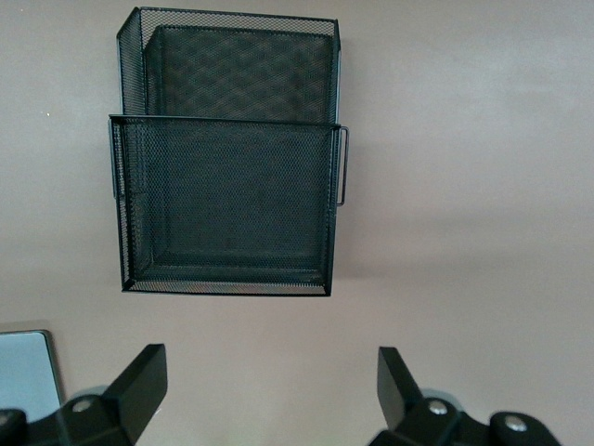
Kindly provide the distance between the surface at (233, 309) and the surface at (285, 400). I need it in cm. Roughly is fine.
19 centimetres
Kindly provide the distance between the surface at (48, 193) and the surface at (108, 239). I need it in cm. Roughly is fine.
11 centimetres
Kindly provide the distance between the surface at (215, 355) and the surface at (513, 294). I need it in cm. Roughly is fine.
51 centimetres
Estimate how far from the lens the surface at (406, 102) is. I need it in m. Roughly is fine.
0.53 metres
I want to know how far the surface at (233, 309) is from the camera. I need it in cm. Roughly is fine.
59 centimetres
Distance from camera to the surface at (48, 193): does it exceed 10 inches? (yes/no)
Yes
